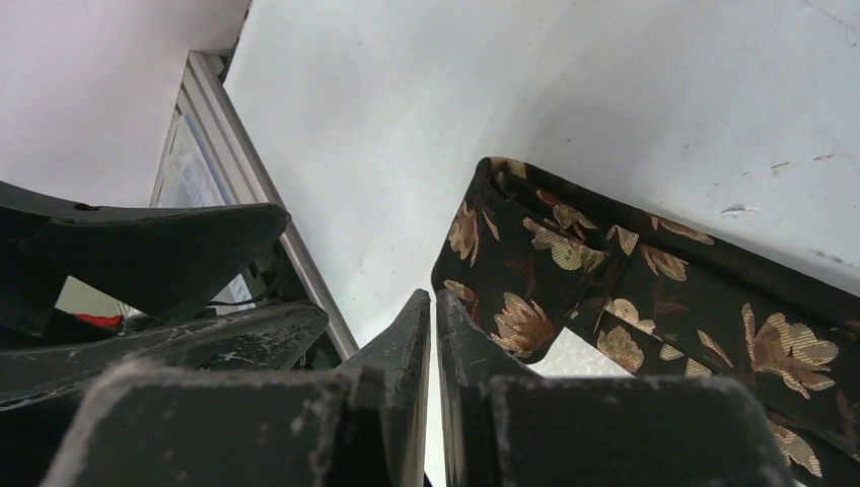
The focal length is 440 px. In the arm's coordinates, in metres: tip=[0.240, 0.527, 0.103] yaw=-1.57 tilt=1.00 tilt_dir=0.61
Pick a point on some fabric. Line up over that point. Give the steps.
Fabric: at (560, 259)
Going straight down, the gripper lands at: (474, 284)
Gap right in the image ≈ 0.033 m
Gap up in the image ≈ 0.013 m
Image right, in the arm's axes = (cos(yaw), sin(yaw)) = (cos(-1.57), sin(-1.57)) = (0.001, -1.000)
Image up, in the arm's axes = (-sin(yaw), cos(yaw)) = (1.000, 0.001)
Move = gap right × image right + gap up × image up = 0.033 × (0.001, -1.000) + 0.013 × (1.000, 0.001) = (0.013, -0.033) m
Target = tip + move = (0.240, 0.527) + (0.013, -0.033) = (0.253, 0.494) m
Length of the move = √(0.013² + (-0.033)²) = 0.035 m
Lined up already (within 0.02 m)? 0.035 ≥ 0.02, so no
